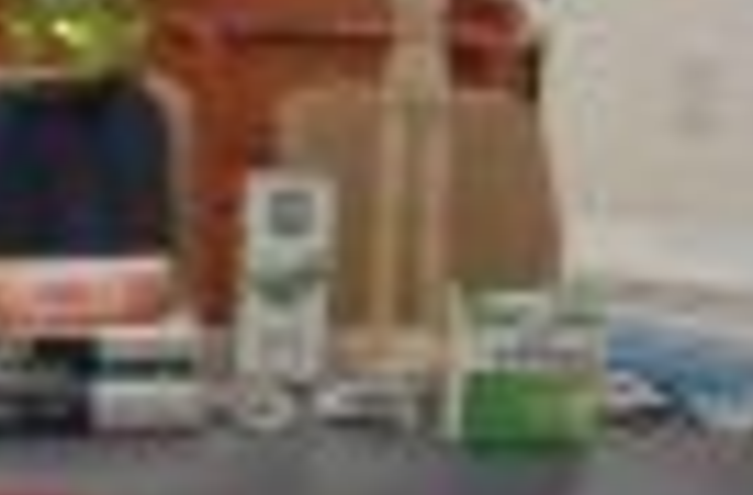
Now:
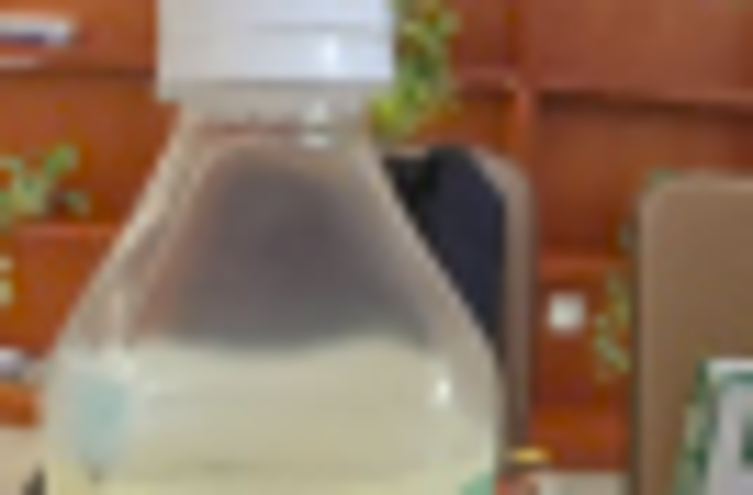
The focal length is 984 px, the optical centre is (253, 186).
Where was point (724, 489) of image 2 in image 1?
[262, 249]
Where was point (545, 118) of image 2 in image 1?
[229, 50]
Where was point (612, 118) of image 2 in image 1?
[295, 51]
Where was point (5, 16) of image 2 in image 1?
out of view
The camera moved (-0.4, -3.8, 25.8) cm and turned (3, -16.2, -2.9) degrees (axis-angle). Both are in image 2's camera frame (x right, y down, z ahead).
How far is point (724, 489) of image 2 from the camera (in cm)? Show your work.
In image 1: (262, 249)
Lens distortion: too large to triangulate
Depth: about 32.5 cm
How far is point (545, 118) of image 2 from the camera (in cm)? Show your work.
In image 1: (229, 50)
Lens distortion: too large to triangulate
Depth: about 231.8 cm
